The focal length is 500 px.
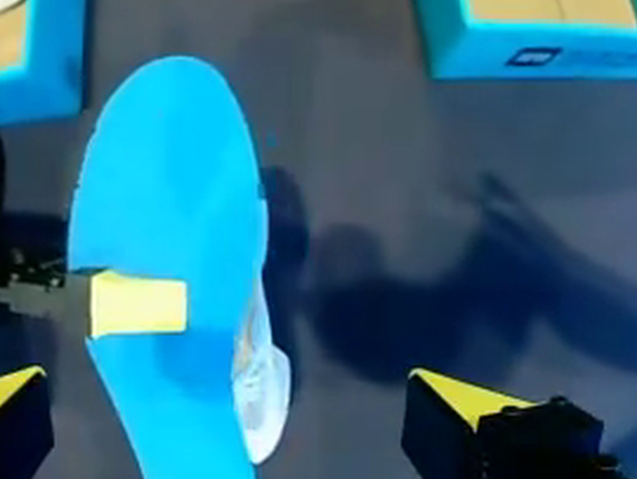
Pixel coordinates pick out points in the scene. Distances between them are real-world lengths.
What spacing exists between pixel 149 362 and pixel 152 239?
0.058 meters

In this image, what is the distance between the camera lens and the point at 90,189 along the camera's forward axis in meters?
0.205

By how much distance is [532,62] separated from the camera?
1.628 feet

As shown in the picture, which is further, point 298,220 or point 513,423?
point 298,220

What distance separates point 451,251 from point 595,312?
0.715 ft

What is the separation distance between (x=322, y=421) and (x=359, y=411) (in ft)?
0.139

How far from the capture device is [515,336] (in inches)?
21.34

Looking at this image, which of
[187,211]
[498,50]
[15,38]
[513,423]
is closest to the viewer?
[513,423]

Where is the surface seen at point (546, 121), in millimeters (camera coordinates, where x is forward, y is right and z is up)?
(554, 284, 136)

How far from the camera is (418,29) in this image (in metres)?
0.548

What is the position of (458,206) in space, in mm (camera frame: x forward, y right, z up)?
(542, 158, 35)

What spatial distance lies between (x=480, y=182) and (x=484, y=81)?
0.400 ft

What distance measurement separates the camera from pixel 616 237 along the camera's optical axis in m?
0.556

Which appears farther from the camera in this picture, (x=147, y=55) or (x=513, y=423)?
(x=147, y=55)

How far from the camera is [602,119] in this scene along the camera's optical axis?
0.561 meters

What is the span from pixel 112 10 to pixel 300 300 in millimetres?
414

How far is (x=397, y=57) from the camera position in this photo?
0.544 m

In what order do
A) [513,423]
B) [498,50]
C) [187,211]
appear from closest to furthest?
1. [513,423]
2. [187,211]
3. [498,50]

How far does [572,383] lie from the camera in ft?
1.791

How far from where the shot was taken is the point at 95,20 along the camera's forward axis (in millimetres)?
521

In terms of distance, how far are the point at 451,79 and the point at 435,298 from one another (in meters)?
0.249

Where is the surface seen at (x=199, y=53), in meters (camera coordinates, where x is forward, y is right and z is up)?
(0.529, -0.132, 0.213)

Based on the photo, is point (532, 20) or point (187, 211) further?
point (532, 20)
